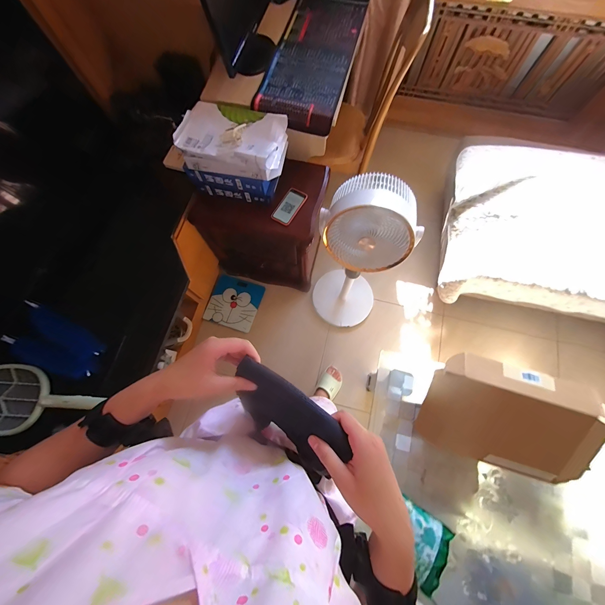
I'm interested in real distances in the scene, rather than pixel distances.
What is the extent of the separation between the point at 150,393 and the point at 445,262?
1233mm

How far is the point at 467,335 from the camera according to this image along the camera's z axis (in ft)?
4.573

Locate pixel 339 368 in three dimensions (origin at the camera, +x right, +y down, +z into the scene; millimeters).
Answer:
(191, 345, 1391)

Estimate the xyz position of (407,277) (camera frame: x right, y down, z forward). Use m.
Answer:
(0.601, -0.146, 1.538)

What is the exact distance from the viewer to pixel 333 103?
932 mm

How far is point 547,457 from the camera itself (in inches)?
30.24

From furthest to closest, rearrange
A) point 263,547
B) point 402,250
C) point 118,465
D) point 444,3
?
point 444,3, point 402,250, point 118,465, point 263,547

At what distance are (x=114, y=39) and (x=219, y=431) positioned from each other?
1.655 metres

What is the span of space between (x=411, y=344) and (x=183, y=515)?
4.281 ft

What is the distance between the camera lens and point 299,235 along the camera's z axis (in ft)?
3.527

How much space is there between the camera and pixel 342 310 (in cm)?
138.0

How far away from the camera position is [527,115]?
1.528 metres

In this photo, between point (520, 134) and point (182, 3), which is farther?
point (520, 134)

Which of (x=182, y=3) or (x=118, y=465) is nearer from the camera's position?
(x=118, y=465)

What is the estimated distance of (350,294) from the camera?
4.551 feet

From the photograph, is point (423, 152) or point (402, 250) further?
point (423, 152)

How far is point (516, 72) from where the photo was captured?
1.383 m

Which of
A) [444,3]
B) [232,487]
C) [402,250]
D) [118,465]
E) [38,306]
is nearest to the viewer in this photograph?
[118,465]

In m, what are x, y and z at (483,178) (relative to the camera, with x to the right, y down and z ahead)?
(0.824, -0.563, 1.218)

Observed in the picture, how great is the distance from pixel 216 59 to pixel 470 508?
1745mm

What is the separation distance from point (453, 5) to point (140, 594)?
6.765 feet

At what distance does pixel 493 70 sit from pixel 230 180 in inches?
60.53

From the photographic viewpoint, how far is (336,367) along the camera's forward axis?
4.548 feet
